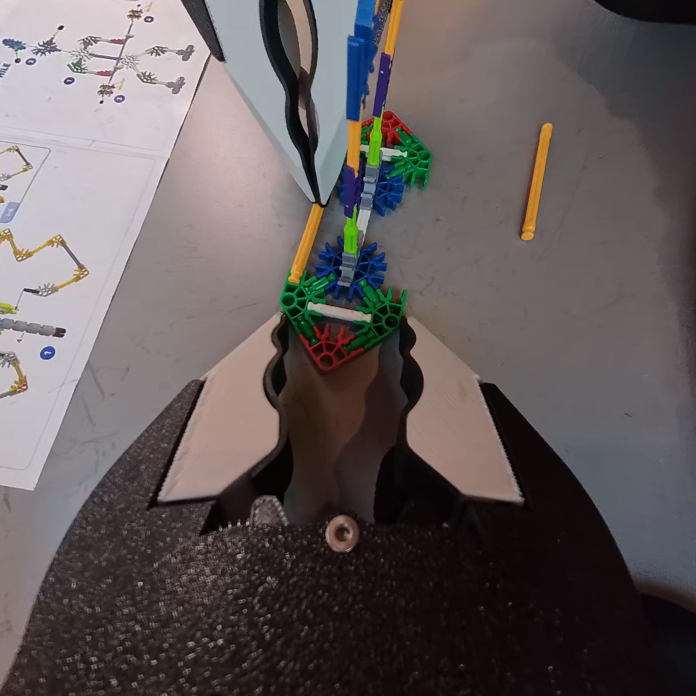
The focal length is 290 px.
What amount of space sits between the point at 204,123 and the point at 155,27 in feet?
0.325

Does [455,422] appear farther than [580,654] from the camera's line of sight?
Yes

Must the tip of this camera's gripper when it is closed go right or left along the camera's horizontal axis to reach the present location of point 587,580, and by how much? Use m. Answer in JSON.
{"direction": "right", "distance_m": 0.041}

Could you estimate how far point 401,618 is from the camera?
0.139 feet

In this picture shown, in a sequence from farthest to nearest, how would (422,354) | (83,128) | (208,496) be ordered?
(83,128) > (422,354) > (208,496)

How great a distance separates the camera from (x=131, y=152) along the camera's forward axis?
17.9 centimetres

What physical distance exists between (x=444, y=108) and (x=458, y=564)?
250 millimetres

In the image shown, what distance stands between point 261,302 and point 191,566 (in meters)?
0.126

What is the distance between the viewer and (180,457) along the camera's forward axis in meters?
0.069

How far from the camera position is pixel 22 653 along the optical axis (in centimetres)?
10.7

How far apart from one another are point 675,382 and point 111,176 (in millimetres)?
332

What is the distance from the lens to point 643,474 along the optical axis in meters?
0.138

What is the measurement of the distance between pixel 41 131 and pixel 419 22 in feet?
0.882

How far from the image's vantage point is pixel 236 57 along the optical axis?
0.114 meters

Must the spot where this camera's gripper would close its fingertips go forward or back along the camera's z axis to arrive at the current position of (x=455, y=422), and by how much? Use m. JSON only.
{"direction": "back", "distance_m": 0.073}

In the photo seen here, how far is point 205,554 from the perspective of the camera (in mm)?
49

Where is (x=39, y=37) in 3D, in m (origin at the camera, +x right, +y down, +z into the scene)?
(-0.213, -0.214, 0.201)

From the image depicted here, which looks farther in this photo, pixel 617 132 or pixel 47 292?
pixel 617 132

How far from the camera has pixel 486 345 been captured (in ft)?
0.503

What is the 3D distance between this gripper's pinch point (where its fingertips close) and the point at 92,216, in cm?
15.9

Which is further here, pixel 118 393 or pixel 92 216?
pixel 92 216

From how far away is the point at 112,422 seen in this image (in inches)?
5.43

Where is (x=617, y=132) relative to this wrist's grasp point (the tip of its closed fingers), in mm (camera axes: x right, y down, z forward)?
(179, -128, 41)

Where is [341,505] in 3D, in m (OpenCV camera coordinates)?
(-0.003, 0.071, 0.131)

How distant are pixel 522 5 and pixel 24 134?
0.362 m

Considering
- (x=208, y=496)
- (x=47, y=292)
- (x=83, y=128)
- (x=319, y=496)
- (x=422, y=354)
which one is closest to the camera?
(x=208, y=496)

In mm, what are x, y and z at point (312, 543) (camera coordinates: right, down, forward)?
(-6, 34, 51)
